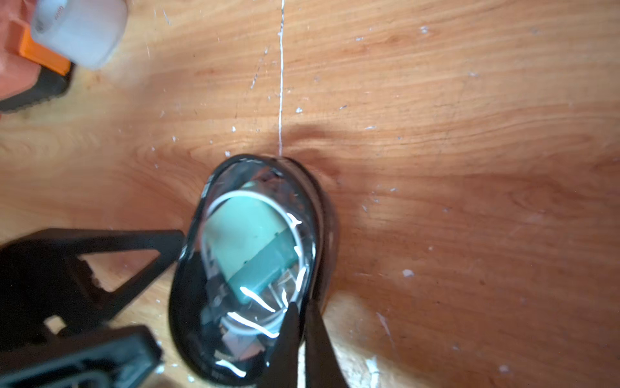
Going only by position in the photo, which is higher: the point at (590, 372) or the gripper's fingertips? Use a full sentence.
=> The gripper's fingertips are higher in the photo.
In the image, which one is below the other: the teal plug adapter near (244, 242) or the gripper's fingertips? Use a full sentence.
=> In the image, the gripper's fingertips are below the teal plug adapter near (244, 242).
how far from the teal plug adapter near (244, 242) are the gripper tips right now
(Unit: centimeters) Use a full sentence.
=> The teal plug adapter near (244, 242) is located 4.6 centimeters from the end effector's fingertips.
